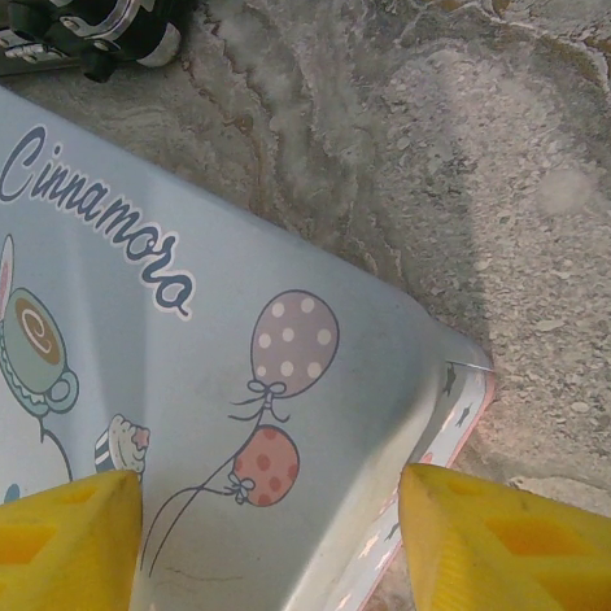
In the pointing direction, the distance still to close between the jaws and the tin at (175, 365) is 1.4 cm.
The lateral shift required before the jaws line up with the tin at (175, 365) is 1.9 cm to the left.
